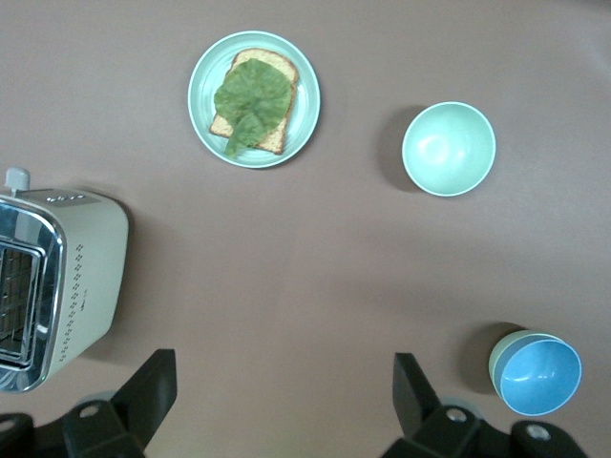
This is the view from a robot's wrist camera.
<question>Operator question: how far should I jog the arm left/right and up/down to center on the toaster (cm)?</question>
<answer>left 28.8 cm, up 3.4 cm</answer>
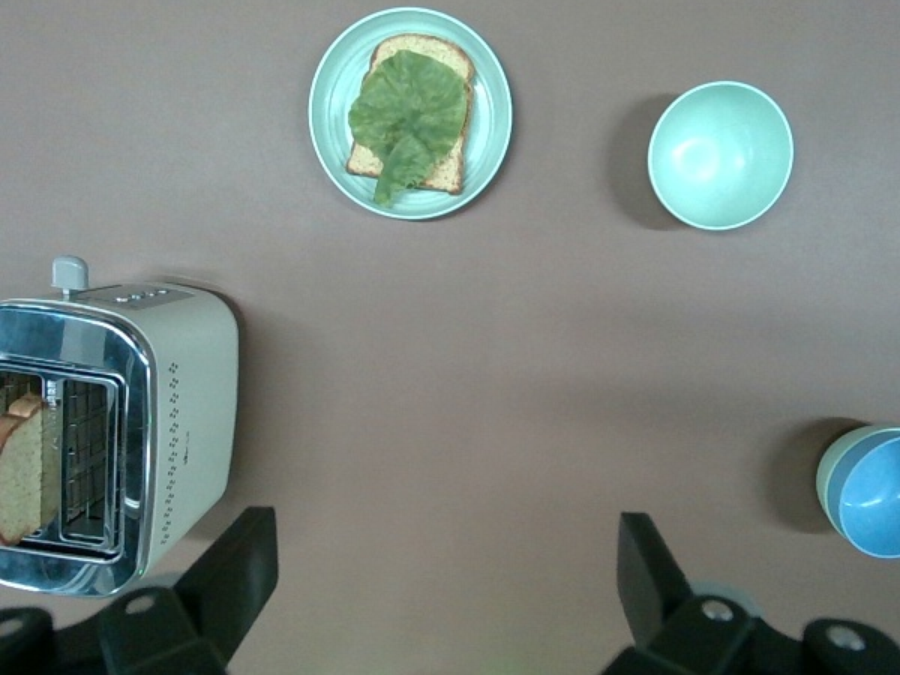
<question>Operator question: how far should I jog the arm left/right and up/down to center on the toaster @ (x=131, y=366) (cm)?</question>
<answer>left 26.8 cm, up 0.3 cm</answer>
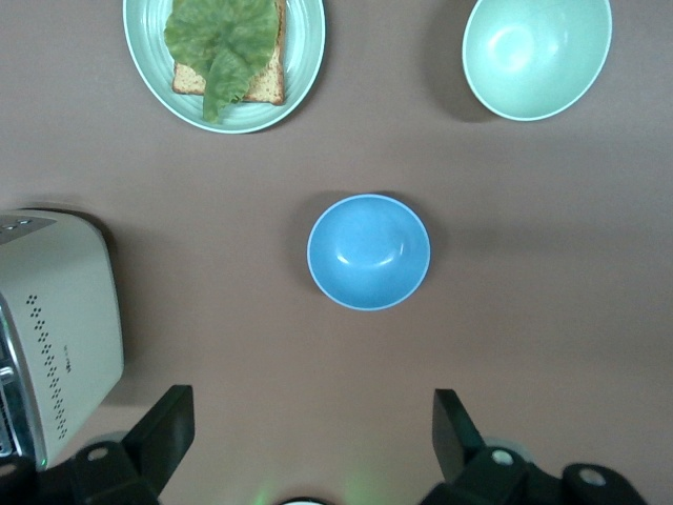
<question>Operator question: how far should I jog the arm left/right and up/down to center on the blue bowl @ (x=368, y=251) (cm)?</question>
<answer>right 4.5 cm, up 3.9 cm</answer>
